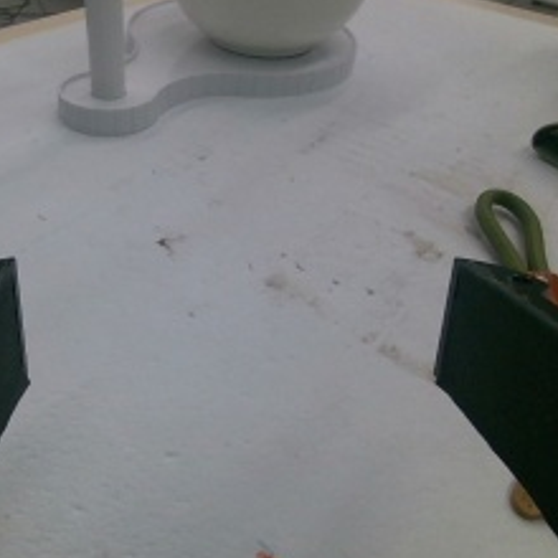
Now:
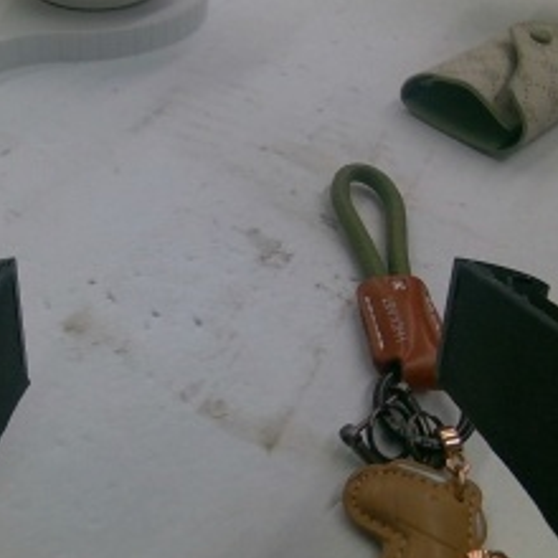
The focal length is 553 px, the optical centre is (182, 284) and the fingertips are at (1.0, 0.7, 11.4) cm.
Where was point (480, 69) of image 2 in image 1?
out of view
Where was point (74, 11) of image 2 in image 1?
[248, 58]
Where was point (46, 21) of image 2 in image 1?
[227, 64]
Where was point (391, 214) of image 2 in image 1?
[529, 231]
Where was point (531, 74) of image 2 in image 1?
out of view
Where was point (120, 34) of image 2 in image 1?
[286, 78]
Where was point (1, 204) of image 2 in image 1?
[204, 194]
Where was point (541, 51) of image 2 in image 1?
out of view
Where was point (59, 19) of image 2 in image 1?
[236, 62]
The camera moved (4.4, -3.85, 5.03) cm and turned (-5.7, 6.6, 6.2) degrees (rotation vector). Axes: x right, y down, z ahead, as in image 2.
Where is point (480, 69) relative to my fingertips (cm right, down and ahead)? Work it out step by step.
In image 1: out of view, so can't triangulate
Depth by eye: about 25.8 cm
Right of the camera = (x - centre x) * depth / focal length = (480 - 182) * 25.8 / 553 = 13.9 cm
Down from the camera = (y - centre y) * depth / focal length = (69 - 284) * 25.8 / 553 = -10.0 cm
Offset = (right, down, depth) - fingertips = (13.9, -10.0, 25.8) - (1.0, 0.7, 11.4) = (12.9, -10.7, 14.4) cm
If I closed now, would that point be between the fingertips? no
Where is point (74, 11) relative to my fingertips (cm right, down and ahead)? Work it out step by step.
In image 1: (248, 58)
Lens distortion: small
Corrected for the turn = (248, 58) rotated by (5.7, -6.6, -6.2) degrees = (157, -11)
Shift in x = 157 - 74 = 83 px
Pixels from centre = 157 - 182 = -25 px
Depth = (focal length * move right - pixels from centre * move ahead) / shift = (553 * 4.4 - (-25) * 5.03) / 83 = (2433.2 - (-125.75)) / 83 = 2558.95 / 83 = 30.8 cm
Right of the camera = (x - centre x) * depth / focal length = (74 - 182) * 30.8 / 553 = -6.0 cm
Down from the camera = (y - centre y) * depth / focal length = (11 - 284) * 30.8 / 553 = -15.2 cm
Offset = (right, down, depth) - fingertips = (-6.0, -15.2, 30.8) - (1.0, 0.7, 11.4) = (-7.0, -15.9, 19.4) cm
If I closed now, would that point be between the fingertips? no
